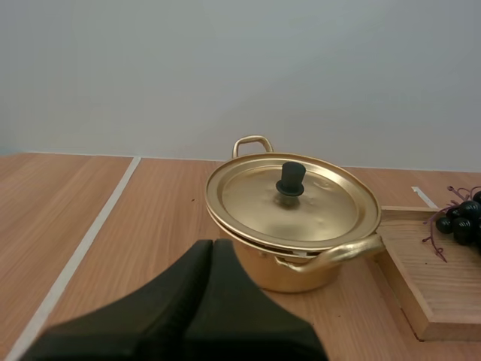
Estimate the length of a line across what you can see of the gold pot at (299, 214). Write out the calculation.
True span ≈ 18.6 cm
Opposite edges: (248, 136), (336, 275)
Span in the image = √((336 - 248)² + (275 - 136)²) = 165 px
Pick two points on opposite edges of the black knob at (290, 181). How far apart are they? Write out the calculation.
True span ≈ 3.2 cm
Opposite edges: (289, 196), (292, 162)
Span in the image = √((292 - 289)² + (196 - 162)²) = 34 px
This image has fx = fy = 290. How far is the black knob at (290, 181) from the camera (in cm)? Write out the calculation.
Depth = focal length · true span / span in the image = 290 · 3.2 / 34 = 27.3 cm
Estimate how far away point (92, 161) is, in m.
0.47
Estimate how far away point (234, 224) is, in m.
0.24
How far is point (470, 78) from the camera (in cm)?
43.4
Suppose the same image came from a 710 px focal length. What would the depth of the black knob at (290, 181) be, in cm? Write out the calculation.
Depth = focal length · true span / span in the image = 710 · 3.2 / 34 = 66.8 cm
